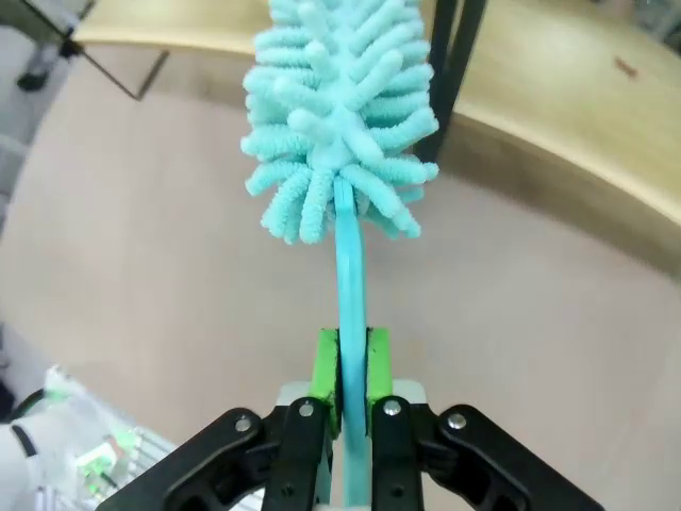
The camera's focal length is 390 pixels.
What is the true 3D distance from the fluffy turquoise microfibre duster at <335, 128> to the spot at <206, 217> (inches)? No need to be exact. 14
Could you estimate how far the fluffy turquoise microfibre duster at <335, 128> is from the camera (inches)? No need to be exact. 5
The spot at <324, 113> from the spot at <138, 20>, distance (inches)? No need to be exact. 13
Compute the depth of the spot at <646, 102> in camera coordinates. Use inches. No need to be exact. 9
